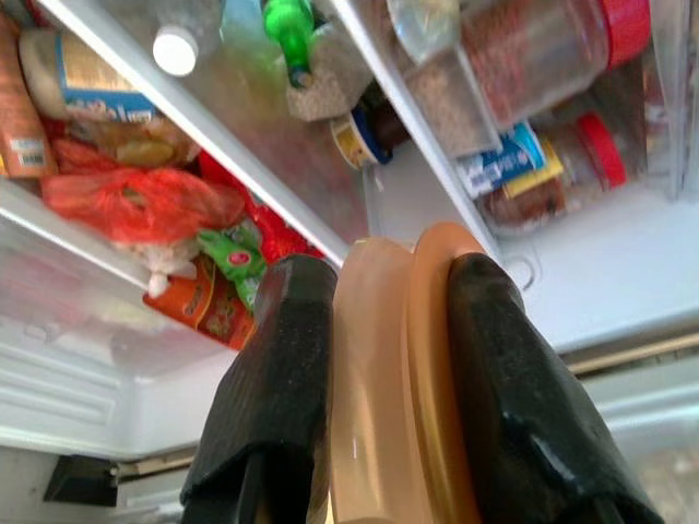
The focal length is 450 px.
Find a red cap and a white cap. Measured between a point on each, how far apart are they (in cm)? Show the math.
Red cap: at (597, 137), depth ≈ 44.0 cm
White cap: at (176, 49), depth ≈ 30.0 cm
Offset across the image ≈ 36.5 cm
Depth offset = 44.0 - 30.0 = 14.0 cm
Distance = √(offset across the image² + depth offset²) = √(36.5² + 14.0²) = 39.1 cm
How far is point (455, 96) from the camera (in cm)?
33.7
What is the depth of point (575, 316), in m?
0.47
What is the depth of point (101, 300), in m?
0.56
